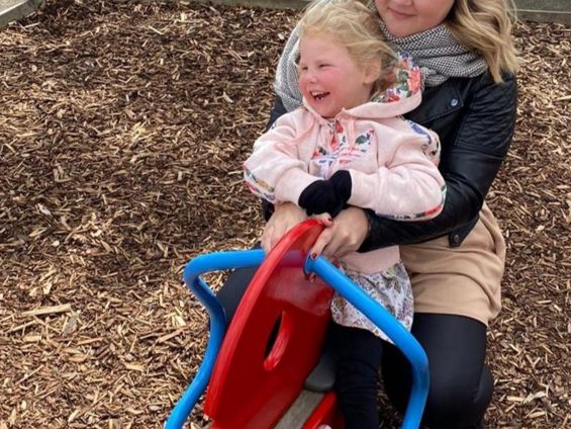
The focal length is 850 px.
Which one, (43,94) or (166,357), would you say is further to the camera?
(43,94)

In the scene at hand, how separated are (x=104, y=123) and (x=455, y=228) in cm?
235

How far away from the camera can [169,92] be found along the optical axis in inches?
174

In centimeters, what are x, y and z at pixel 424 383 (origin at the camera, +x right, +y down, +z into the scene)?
(32, 39, 196)

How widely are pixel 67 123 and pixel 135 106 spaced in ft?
1.17

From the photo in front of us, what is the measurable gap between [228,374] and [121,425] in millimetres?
1241

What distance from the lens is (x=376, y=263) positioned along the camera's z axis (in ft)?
7.54

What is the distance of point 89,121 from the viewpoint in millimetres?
4211

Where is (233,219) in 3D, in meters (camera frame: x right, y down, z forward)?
(-0.22, 0.02, 3.64)

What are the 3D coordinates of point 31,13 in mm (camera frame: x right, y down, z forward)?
(-1548, -1224, 5187)

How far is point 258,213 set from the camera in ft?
12.0

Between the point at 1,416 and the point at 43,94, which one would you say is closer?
the point at 1,416

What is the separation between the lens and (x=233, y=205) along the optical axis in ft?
12.2

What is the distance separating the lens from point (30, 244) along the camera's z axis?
3.51m

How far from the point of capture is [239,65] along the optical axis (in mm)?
4631

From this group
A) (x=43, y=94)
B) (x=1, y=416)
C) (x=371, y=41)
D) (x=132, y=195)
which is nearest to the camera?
(x=371, y=41)

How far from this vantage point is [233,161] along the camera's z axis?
13.0ft

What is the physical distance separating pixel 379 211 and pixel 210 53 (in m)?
2.85

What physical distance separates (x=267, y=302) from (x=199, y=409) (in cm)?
122

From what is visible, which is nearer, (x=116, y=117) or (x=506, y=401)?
(x=506, y=401)

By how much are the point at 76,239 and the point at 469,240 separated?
5.59ft

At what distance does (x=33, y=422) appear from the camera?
2841 millimetres

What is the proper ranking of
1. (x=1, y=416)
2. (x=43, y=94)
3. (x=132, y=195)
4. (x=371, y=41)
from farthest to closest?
(x=43, y=94) → (x=132, y=195) → (x=1, y=416) → (x=371, y=41)
